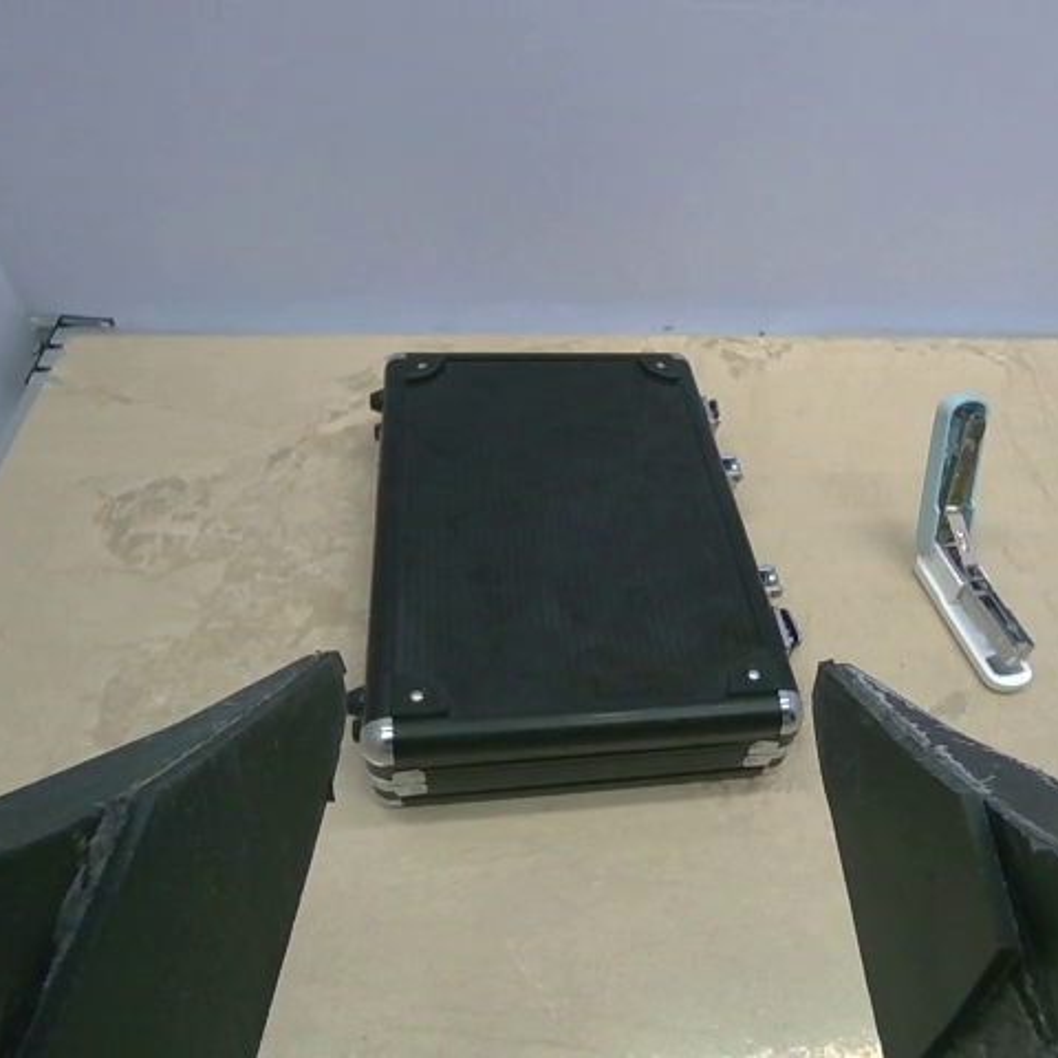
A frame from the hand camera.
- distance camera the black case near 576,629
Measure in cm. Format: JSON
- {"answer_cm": 42.2}
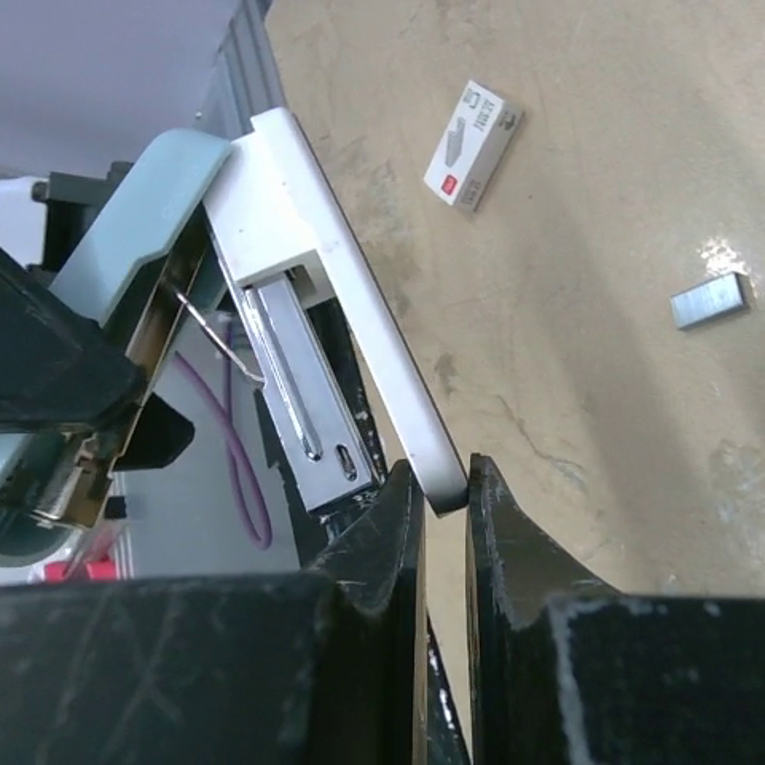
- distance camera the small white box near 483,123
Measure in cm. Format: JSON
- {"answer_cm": 29.1}
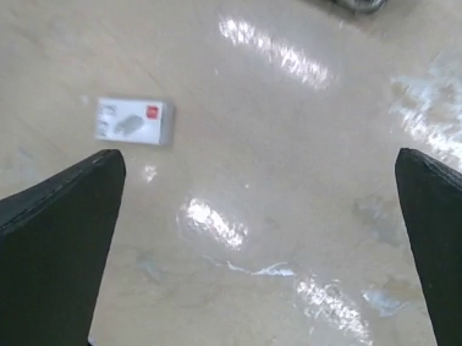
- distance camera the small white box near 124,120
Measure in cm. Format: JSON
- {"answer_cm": 34.0}
